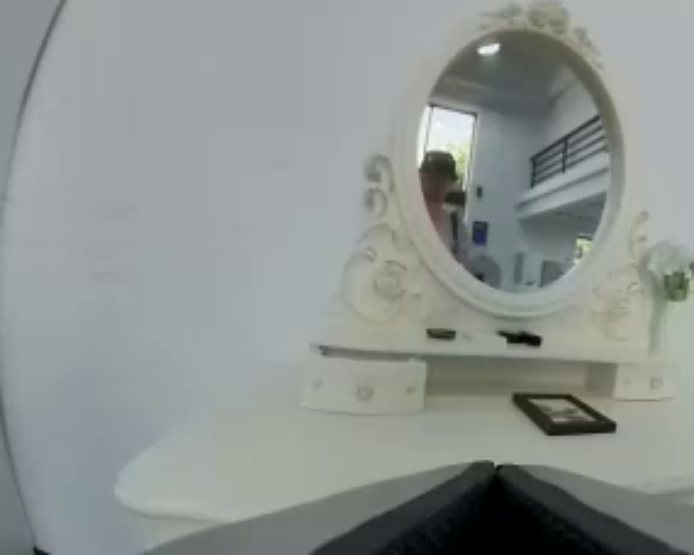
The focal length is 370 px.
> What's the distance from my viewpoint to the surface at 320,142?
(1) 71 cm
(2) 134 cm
(1)
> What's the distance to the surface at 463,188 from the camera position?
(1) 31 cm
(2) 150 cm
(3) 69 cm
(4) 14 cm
(3)
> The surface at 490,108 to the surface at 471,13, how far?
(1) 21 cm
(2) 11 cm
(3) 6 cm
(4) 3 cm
(1)
